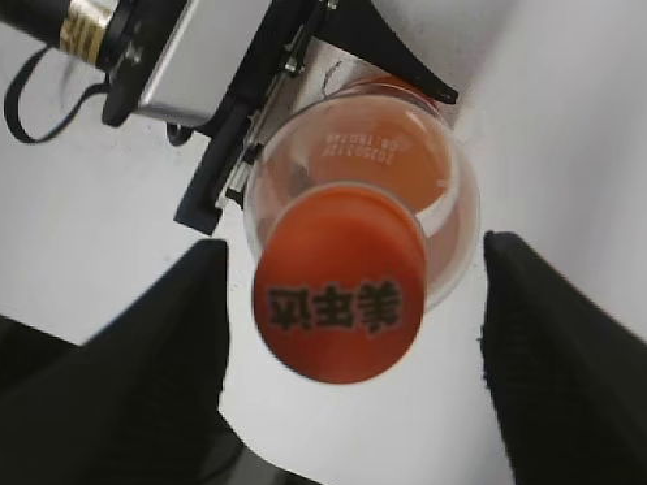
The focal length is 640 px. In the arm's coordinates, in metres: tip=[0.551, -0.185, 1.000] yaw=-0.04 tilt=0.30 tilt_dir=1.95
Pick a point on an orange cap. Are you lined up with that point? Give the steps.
Orange cap: at (337, 299)
Where the gripper would land: (357, 287)
Offset right in the image: about -0.001 m
Offset up in the image: about 0.005 m
Image right, in the arm's axes = (cos(yaw), sin(yaw)) = (cos(-0.04), sin(-0.04)) = (0.999, -0.040)
Image up, in the arm's axes = (-sin(yaw), cos(yaw)) = (0.040, 0.999)
Move = offset right * image right + offset up * image up = -0.001 * (0.999, -0.040) + 0.005 * (0.040, 0.999) = (-0.001, 0.005) m
New position = tip + move = (0.551, -0.185) + (-0.001, 0.005) = (0.550, -0.180) m
Length of the move = sqrt((-0.001)^2 + 0.005^2) = 0.005 m
Lined up (within 0.02 m)? 0.005 < 0.02, so yes
